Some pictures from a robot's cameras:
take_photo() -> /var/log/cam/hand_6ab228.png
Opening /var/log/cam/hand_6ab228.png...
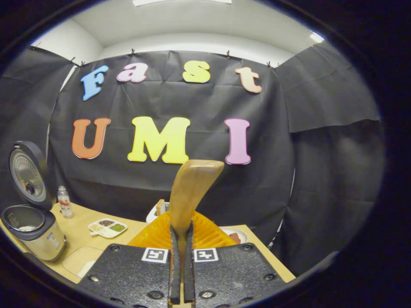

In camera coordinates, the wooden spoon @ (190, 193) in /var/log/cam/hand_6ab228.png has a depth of 9.4 centimetres.
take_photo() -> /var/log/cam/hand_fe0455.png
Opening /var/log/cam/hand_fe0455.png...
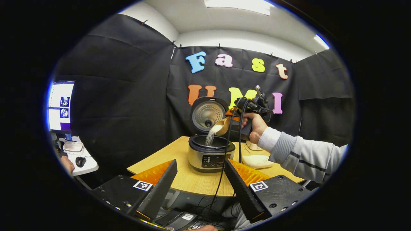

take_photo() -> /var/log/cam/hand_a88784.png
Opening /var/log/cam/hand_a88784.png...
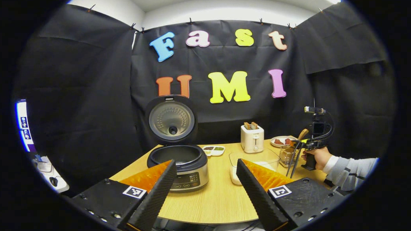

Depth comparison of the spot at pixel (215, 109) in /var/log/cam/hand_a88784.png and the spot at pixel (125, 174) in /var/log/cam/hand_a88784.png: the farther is the spot at pixel (215, 109) in /var/log/cam/hand_a88784.png.
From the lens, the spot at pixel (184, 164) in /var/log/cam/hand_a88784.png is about 36.5 centimetres away.
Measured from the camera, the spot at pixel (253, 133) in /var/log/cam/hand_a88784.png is 65.4 centimetres away.
